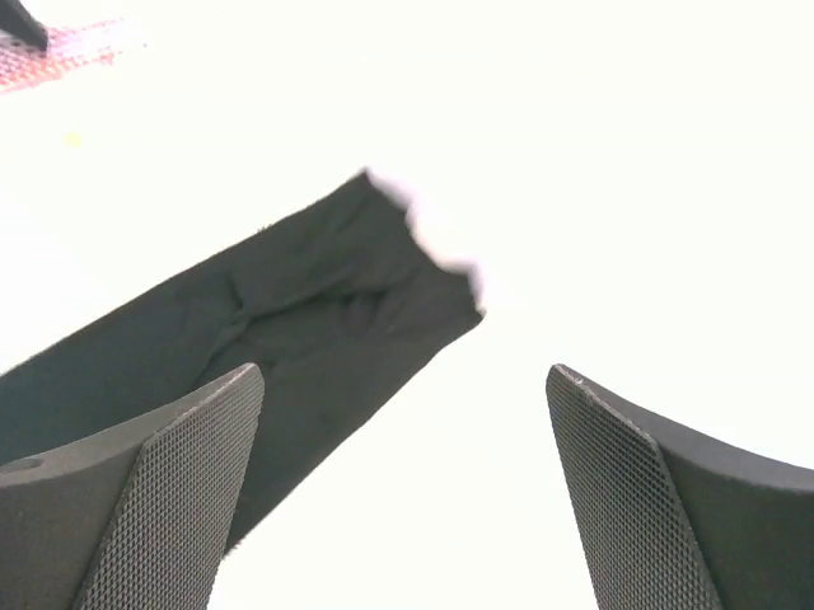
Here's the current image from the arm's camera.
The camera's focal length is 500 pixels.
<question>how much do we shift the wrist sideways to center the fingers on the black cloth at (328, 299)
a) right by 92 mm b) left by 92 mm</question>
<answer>b</answer>
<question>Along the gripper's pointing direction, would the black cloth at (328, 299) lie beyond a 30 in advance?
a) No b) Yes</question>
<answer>a</answer>
